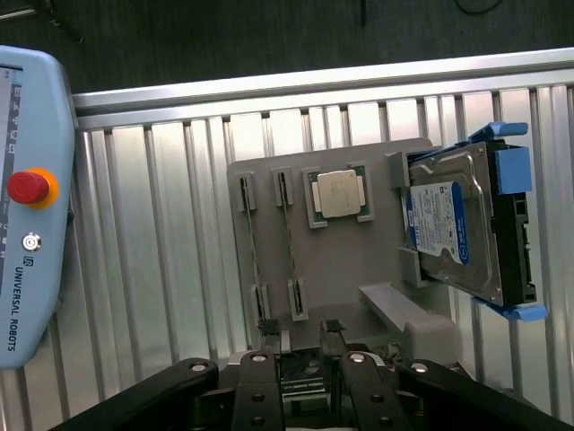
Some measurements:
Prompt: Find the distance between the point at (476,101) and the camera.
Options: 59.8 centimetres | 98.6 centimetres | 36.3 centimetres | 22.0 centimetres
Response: 36.3 centimetres

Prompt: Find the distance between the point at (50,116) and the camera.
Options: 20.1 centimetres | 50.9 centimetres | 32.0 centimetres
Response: 32.0 centimetres

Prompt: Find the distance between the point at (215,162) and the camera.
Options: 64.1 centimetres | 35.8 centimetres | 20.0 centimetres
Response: 35.8 centimetres

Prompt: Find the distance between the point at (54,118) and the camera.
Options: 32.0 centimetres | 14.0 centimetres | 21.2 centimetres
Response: 32.0 centimetres

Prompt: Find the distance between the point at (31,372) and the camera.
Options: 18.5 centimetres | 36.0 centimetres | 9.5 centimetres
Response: 36.0 centimetres

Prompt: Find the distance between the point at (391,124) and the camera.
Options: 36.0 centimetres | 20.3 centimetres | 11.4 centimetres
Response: 36.0 centimetres

